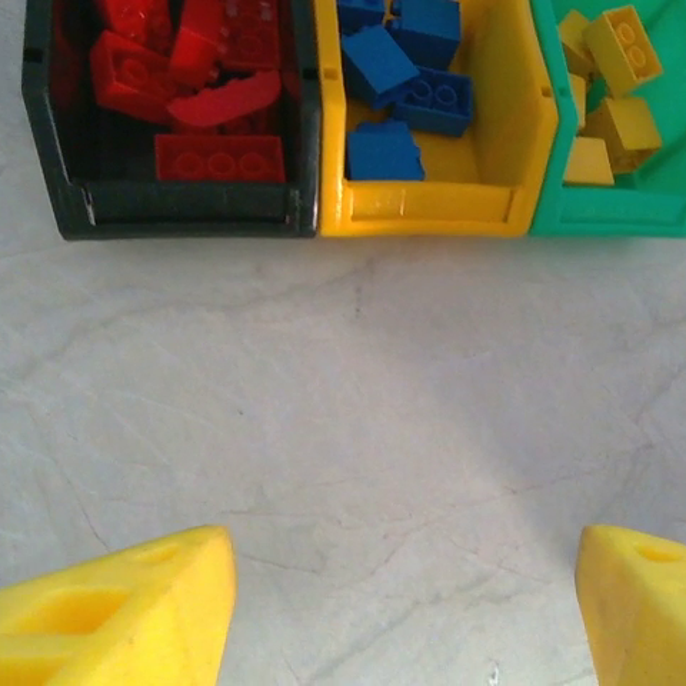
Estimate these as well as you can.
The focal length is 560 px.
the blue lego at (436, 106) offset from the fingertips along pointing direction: 30.2 cm
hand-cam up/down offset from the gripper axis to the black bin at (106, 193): up: 2.3 cm
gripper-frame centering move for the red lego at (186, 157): left: 11.2 cm, up: 3.3 cm
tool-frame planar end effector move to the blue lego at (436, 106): right: 2.1 cm, up: 5.3 cm
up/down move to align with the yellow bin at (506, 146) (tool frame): up: 3.4 cm
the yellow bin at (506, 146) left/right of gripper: right
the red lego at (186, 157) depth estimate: 28.9 cm
